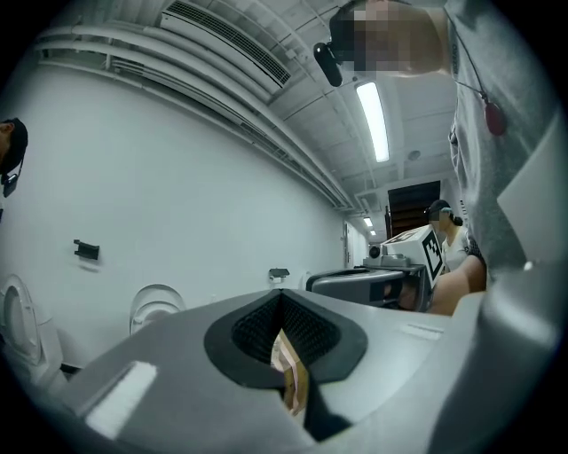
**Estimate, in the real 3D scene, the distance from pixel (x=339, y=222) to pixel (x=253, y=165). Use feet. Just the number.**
8.9

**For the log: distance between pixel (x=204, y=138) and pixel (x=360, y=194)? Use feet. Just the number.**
9.2

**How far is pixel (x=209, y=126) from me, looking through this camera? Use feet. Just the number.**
3.7

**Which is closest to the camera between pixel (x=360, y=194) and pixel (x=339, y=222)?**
pixel (x=360, y=194)

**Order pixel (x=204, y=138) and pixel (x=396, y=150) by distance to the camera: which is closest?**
pixel (x=204, y=138)

